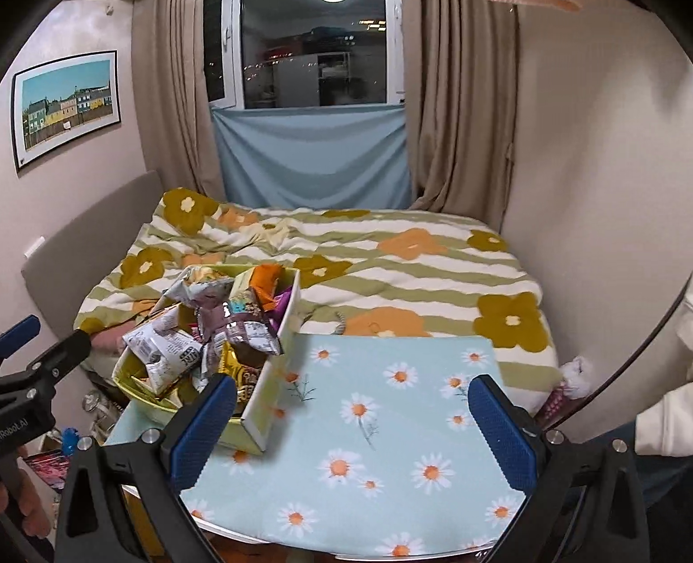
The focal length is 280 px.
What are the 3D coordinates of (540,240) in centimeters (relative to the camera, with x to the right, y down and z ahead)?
(88.8, -20.6, 102.9)

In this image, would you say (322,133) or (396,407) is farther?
(322,133)

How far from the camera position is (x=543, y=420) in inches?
30.36

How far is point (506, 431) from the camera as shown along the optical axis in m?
0.074

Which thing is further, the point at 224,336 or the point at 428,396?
the point at 428,396

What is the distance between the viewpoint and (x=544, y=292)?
0.988 meters

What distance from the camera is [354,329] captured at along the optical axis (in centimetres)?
77.7

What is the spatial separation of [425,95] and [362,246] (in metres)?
0.834

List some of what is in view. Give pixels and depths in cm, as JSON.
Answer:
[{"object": "table", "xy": [395, 441], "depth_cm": 35.3}]

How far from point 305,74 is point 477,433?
1.780 metres

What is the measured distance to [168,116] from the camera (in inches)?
44.75

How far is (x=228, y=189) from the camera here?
1.648 m

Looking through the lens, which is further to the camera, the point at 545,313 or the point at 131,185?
the point at 131,185

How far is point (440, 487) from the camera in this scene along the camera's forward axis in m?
0.286

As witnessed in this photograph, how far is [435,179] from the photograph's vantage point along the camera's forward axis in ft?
4.280

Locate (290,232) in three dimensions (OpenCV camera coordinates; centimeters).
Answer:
(-25.5, -22.5, 122.5)

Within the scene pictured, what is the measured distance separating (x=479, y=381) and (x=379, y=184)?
5.434 feet

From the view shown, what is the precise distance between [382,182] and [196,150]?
114.1cm
